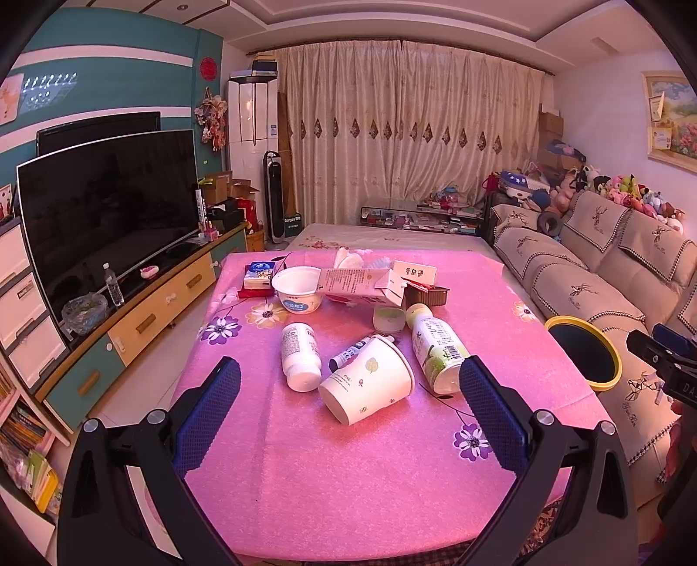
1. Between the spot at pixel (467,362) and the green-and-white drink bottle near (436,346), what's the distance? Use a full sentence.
The Euclidean distance from the spot at pixel (467,362) to the green-and-white drink bottle near (436,346) measures 247 millimeters.
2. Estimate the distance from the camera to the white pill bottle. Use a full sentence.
The white pill bottle sits 329 millimeters from the camera.
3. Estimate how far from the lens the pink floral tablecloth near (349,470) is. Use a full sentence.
The pink floral tablecloth near (349,470) is at a depth of 240 millimeters.
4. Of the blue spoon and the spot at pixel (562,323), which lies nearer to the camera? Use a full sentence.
I'd need a view that shows the blue spoon, and this one doesn't.
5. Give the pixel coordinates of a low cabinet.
(144,314)
